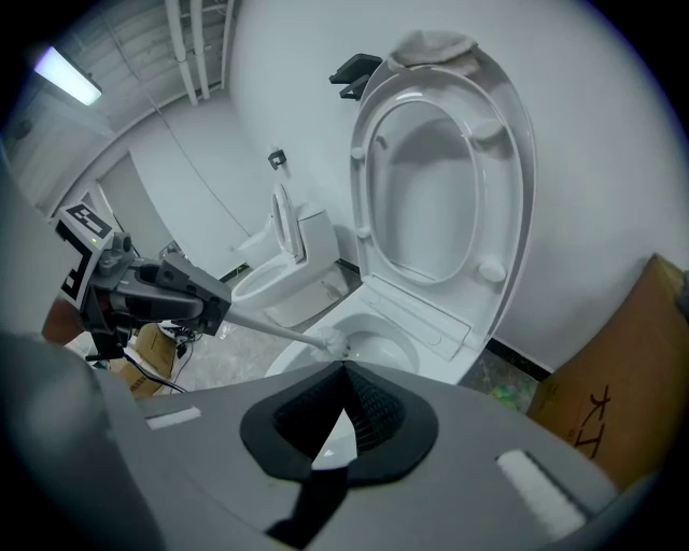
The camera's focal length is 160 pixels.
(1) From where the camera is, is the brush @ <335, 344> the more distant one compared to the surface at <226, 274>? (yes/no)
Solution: No.
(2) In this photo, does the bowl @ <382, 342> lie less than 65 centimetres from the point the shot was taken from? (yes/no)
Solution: Yes.
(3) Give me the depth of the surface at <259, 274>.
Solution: 105.5 centimetres.
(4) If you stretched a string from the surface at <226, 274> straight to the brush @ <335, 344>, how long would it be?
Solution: 262.7 centimetres.
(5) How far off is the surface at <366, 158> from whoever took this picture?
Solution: 28.7 centimetres.
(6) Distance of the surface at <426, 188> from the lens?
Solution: 28.6 centimetres.
